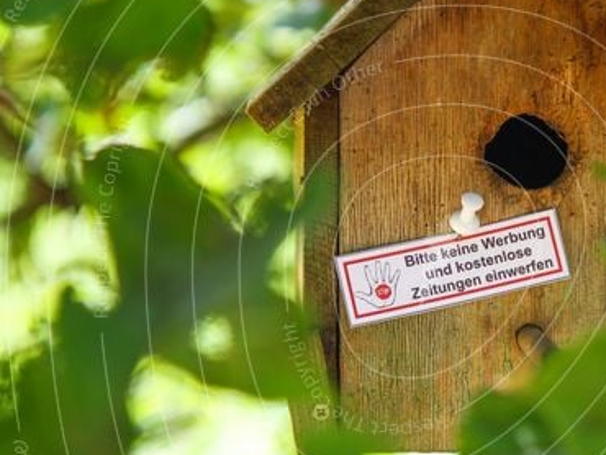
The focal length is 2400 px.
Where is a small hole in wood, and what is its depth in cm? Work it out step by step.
Pixel: (526, 153)
Edges: (488, 143), (565, 162)
Apparent size = √((565 - 488)² + (162 - 143)²) = 79 px
Physical size ≈ 3.0 cm
Depth = focal length × physical size / apparent size = 2400 × 3.0 / 79 = 91.1 cm
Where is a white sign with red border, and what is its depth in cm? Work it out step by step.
Pixel: (452, 269)
Edges: (343, 292), (562, 244)
Apparent size = √((562 - 343)² + (292 - 244)²) = 224 px
Physical size ≈ 8.3 cm
Depth = focal length × physical size / apparent size = 2400 × 8.3 / 224 = 88.9 cm
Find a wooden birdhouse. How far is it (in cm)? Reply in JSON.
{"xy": [497, 135], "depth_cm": 89.1}
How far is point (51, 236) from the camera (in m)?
0.976
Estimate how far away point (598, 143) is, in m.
0.894
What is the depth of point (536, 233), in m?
0.893
